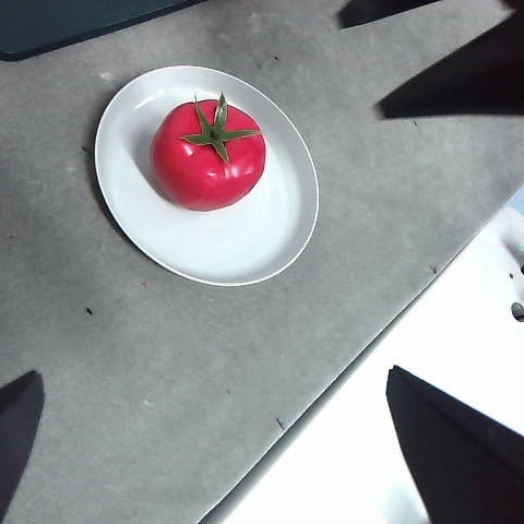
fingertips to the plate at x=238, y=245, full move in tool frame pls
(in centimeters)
Right: 1.6cm / down: 5.3cm / forward: 26.7cm.

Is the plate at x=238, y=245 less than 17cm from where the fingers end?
Nope.

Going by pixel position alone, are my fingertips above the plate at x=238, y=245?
Nope.

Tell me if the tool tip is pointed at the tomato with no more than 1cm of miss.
Nope.

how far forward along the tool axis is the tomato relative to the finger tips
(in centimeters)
23.6cm.

